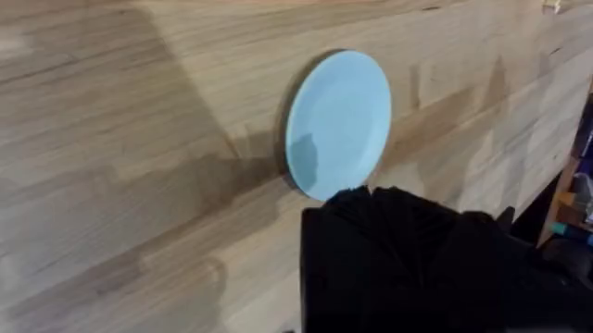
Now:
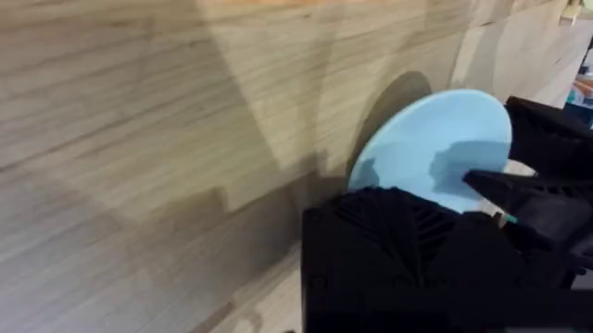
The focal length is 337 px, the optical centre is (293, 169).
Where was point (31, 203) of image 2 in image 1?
[13, 110]
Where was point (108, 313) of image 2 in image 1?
[74, 205]
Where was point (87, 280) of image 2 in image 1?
[56, 175]
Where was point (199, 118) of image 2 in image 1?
[134, 66]
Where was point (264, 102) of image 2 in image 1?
[190, 59]
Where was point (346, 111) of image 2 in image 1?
[274, 75]
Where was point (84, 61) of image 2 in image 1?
[44, 19]
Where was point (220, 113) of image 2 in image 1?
[150, 64]
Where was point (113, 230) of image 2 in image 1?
[73, 141]
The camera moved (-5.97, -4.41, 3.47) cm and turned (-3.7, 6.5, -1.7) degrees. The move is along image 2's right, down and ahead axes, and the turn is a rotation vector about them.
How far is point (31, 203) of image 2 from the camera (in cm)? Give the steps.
In image 1: (13, 110)
Lens distortion: small
Without the rotation = (13, 110) rotated by (3.7, -6.5, 1.7) degrees = (-61, 69)
Disparity in y = 69 − 203 = -134 px
Pixels from centre = 69 − 169 = -100 px
Depth = (focal length × move down − pixels from centre × move ahead) / disparity = (337 × (-4.41) − (-100) × 3.47) / (-134) = (-1486.17 − (-347)) / (-134) = -1139.17 / (-134) = 8.5 cm
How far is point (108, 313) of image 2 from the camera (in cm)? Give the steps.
In image 1: (74, 205)
Lens distortion: small
Without the rotation = (74, 205) rotated by (3.7, -6.5, 1.7) degrees = (15, 178)
Disparity in y = 178 − 313 = -135 px
Pixels from centre = 178 − 169 = 9 px
Depth = (focal length × move down − pixels from centre × move ahead) / disparity = (337 × (-4.41) − 9 × 3.47) / (-135) = (-1486.17 − 31.23) / (-135) = -1517.4 / (-135) = 11.2 cm
